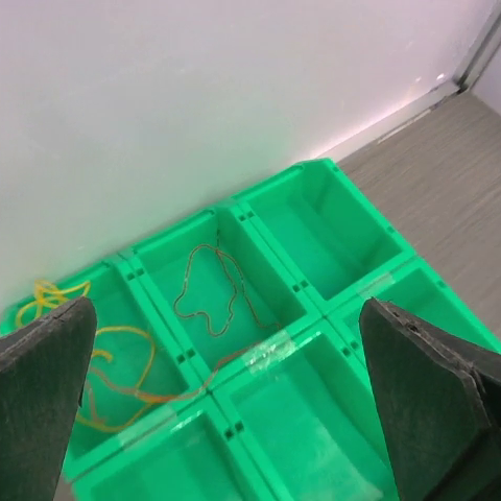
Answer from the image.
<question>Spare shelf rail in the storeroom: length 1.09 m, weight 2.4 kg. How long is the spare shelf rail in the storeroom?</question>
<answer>1.09 m</answer>
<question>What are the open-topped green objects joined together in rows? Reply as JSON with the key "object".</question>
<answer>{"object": "plastic bins"}</answer>
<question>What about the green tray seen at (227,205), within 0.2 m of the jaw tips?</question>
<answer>no</answer>
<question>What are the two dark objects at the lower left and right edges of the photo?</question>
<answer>Gripper fingers</answer>
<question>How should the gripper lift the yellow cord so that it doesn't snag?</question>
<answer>Pinch a loose loop and lift slowly</answer>
